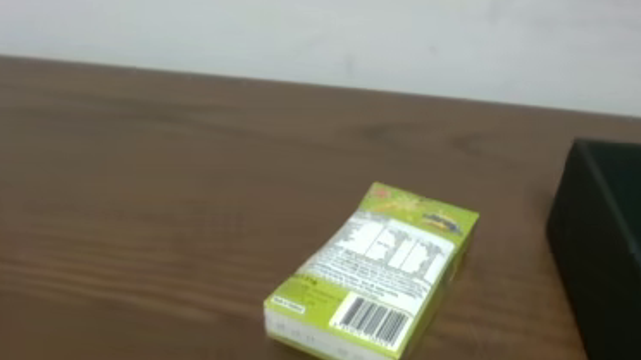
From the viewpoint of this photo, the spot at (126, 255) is 0.37 m away.
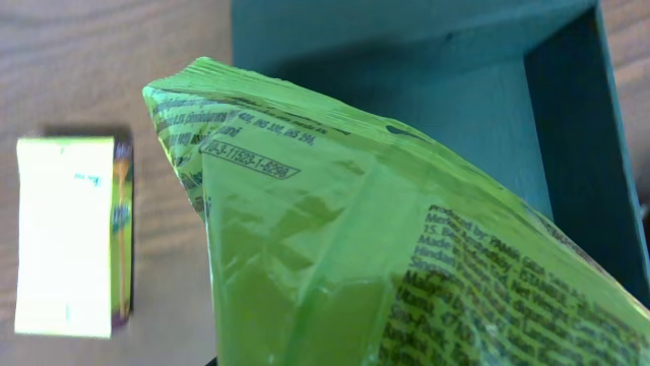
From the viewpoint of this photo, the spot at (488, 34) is 0.20 m away.
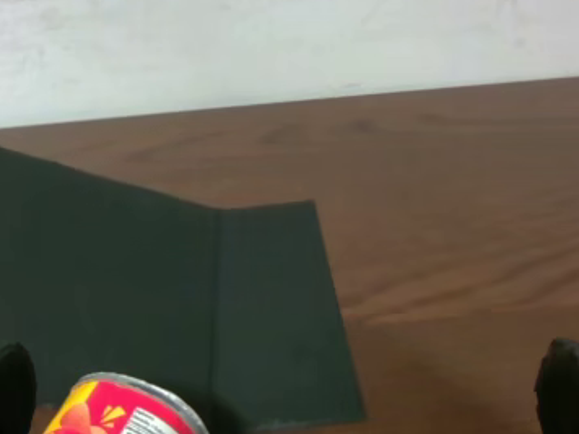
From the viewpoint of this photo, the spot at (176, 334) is 0.31 m away.
